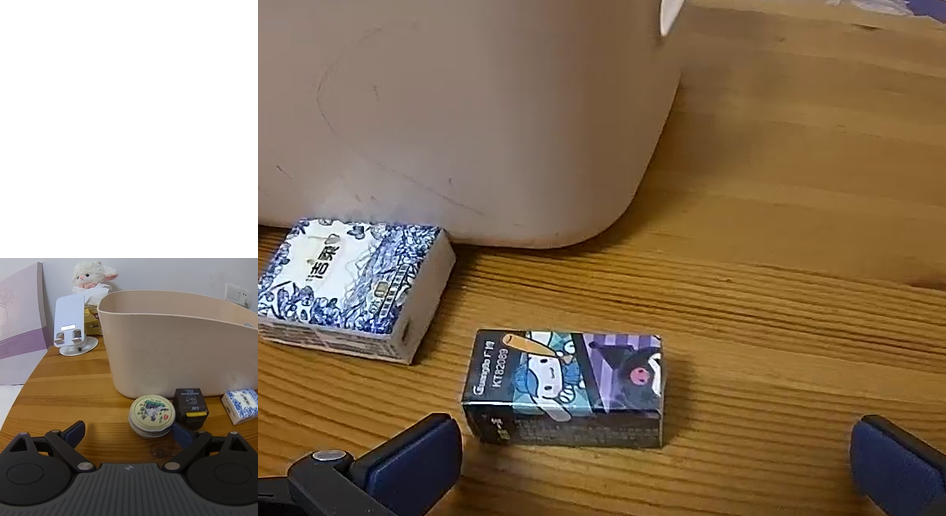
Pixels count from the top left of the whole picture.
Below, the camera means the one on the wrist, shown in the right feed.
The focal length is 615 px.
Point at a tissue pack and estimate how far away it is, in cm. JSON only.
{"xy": [345, 285], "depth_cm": 17.4}
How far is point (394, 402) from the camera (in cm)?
17.0
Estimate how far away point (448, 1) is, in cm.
13.2
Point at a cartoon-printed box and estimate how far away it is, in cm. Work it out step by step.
Location: (564, 388)
Opposite edges: (465, 385), (664, 392)
Apparent size = sqrt((664 - 465)^2 + (392 - 385)^2) = 199 px
True size: about 5.1 cm
Distance = focal length * true size / apparent size = 615 * 5.1 / 199 = 15.8 cm
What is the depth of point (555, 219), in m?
0.193
